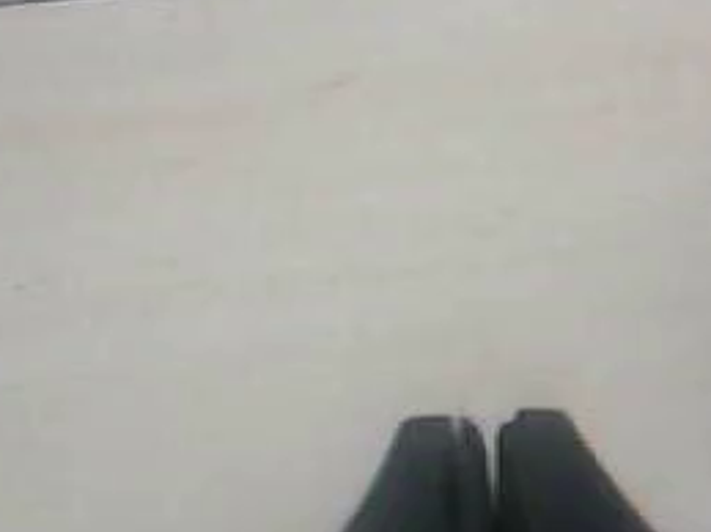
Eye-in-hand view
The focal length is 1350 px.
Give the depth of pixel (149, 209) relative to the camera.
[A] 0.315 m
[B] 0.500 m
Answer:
B
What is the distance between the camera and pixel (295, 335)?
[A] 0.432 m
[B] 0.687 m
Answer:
A
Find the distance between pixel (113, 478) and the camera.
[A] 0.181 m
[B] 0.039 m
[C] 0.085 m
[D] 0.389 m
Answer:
D
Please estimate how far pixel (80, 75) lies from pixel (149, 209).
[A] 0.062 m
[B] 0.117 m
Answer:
B
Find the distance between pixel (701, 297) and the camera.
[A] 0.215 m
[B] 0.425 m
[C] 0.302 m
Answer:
B
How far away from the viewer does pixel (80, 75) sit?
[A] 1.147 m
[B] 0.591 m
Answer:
B
